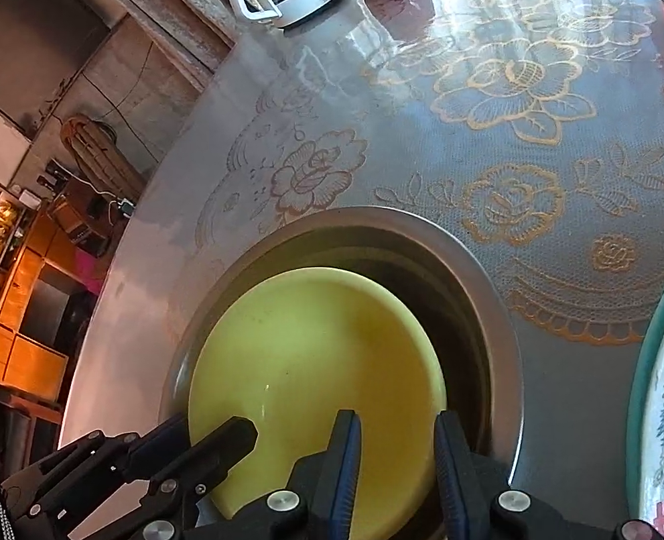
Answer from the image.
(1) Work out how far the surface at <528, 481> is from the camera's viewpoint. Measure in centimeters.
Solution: 13.1 cm, roughly.
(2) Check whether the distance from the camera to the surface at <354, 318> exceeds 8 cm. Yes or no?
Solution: yes
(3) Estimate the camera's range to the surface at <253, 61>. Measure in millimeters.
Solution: 586 mm.
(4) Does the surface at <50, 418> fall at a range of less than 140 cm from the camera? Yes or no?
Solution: no
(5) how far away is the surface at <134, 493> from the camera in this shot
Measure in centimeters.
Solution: About 26.6 cm from the camera.
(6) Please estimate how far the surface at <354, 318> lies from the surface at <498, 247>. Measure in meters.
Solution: Looks like 0.087 m.
